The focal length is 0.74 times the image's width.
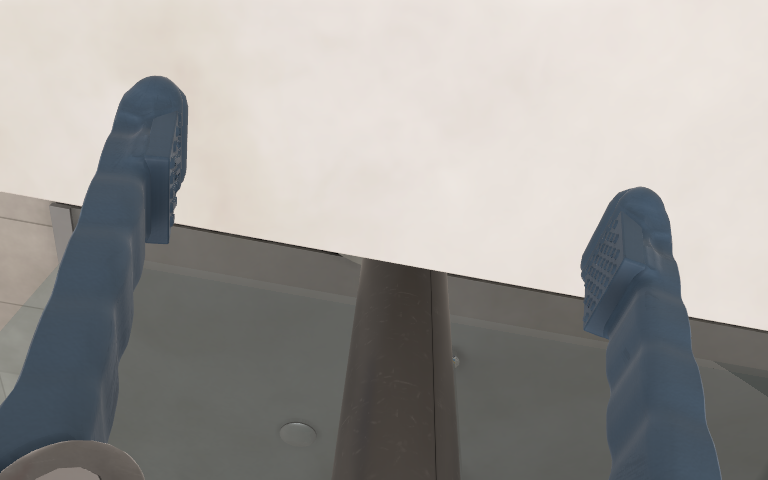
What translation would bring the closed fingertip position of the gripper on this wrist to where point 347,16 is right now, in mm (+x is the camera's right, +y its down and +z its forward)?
(-23, -98, 126)

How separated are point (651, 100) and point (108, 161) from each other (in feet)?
0.946

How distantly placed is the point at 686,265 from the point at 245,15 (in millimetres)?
313

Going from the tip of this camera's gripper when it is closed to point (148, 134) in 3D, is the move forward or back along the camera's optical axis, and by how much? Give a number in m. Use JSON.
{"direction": "back", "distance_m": 0.036}

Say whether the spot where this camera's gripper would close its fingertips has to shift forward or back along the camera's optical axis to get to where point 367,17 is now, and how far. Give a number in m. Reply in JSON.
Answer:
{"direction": "forward", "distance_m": 0.125}

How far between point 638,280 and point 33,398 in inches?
5.01

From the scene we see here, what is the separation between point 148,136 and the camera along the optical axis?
0.138 m

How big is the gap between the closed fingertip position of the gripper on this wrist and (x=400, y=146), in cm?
17.0

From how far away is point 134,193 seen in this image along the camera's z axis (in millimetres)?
122

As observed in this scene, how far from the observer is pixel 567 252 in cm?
37.7

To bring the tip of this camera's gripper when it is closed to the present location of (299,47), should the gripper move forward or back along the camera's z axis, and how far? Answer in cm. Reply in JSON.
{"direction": "forward", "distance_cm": 13.6}

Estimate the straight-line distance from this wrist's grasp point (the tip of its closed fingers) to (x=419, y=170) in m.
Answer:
0.176

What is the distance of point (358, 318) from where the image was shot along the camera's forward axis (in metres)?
0.846

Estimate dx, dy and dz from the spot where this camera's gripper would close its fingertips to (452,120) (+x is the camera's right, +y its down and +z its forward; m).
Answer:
(0.035, -0.050, 0.155)

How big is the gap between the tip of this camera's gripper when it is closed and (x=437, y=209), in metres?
0.191

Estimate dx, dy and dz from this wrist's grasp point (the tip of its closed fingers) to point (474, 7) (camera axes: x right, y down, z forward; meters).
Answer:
(0.042, -0.101, 0.120)

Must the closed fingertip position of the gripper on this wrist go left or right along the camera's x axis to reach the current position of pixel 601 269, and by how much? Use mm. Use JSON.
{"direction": "right", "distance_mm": 56}

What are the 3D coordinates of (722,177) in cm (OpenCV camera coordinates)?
(20.1, -3.7, 34.2)

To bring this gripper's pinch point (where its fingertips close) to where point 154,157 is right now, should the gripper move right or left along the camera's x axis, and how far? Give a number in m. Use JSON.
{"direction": "left", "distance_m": 0.057}

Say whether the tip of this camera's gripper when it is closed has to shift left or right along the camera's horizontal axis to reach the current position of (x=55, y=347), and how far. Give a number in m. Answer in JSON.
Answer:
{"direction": "left", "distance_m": 0.053}
